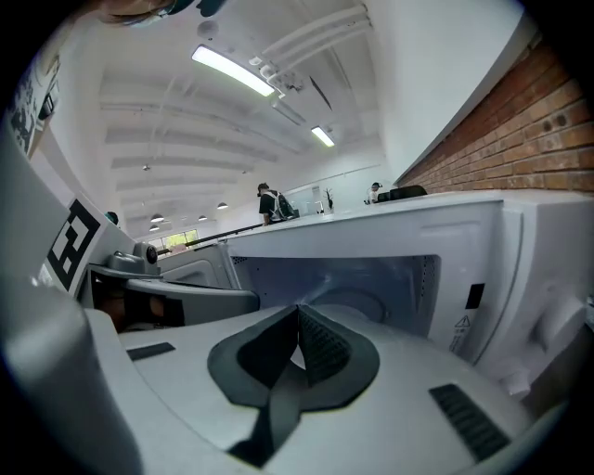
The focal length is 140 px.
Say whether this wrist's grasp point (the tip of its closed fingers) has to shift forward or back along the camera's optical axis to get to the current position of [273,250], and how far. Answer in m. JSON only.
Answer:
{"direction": "forward", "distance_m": 0.055}

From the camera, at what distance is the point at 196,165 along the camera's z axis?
334.7cm

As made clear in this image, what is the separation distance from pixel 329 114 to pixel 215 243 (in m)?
3.249

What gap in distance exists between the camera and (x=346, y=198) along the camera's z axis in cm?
436.9

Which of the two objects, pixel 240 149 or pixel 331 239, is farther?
pixel 240 149

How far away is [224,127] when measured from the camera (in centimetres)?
246.0

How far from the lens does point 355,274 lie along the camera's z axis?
0.392m

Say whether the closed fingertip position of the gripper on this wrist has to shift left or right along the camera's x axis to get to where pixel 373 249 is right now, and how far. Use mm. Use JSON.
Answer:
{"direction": "right", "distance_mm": 62}

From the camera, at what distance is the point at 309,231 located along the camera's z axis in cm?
12.6

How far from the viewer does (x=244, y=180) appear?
520.0 cm

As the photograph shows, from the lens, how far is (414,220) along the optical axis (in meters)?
0.076

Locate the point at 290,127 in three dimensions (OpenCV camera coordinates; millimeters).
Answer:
(-222, -2950, 3255)

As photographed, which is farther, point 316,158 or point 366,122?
point 316,158

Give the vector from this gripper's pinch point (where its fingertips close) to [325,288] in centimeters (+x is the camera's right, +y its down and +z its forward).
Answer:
(8.2, 9.9, 27.5)

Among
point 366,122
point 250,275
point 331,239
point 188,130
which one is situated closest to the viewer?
point 331,239

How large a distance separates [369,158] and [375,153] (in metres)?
0.226

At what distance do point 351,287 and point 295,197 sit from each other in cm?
489.6

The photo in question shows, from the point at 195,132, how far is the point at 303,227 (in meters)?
4.113

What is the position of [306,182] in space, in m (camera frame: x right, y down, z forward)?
(0.270, -1.896, 4.764)

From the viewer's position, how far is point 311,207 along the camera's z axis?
191.57 inches

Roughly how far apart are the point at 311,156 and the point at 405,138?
363.8cm

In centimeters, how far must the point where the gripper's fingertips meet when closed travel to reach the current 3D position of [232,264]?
17.8

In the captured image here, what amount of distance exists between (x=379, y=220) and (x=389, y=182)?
469.6cm

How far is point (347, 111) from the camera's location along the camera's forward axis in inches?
95.54

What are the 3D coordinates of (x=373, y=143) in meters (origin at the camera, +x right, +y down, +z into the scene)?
(2.278, -2.837, 3.538)

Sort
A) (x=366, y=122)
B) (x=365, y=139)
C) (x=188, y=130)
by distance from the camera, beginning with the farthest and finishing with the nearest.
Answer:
(x=365, y=139) > (x=366, y=122) > (x=188, y=130)

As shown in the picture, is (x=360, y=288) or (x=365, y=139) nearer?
(x=360, y=288)
